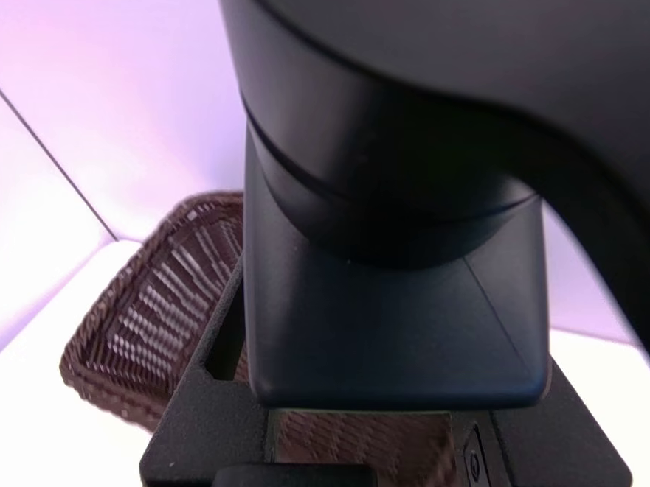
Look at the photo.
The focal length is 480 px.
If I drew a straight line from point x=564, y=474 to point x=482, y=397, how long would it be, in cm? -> 2.3
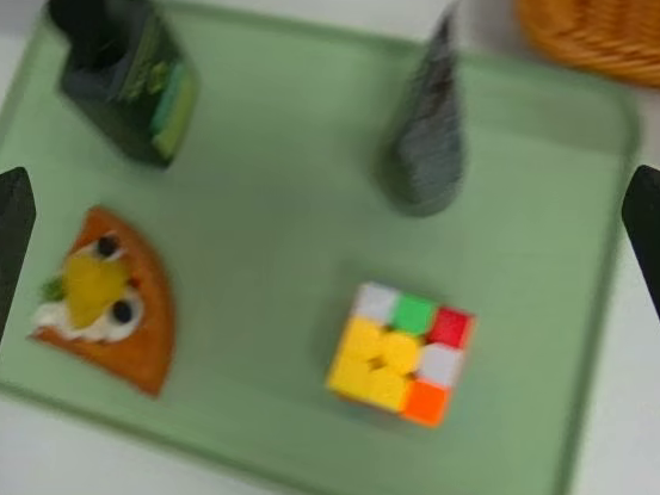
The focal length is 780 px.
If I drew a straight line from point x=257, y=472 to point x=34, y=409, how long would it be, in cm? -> 13.8
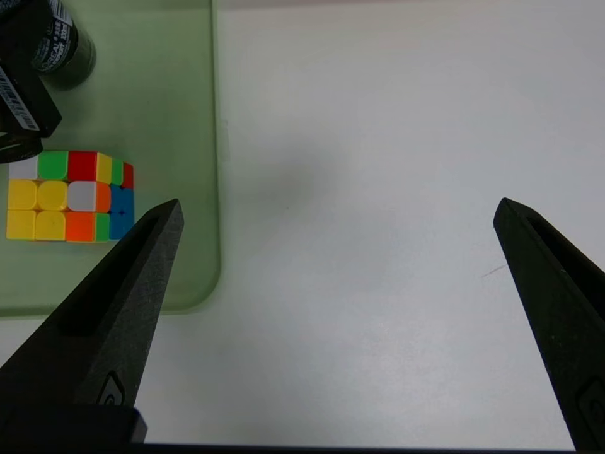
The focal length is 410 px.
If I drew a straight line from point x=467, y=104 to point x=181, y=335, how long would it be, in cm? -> 27.5
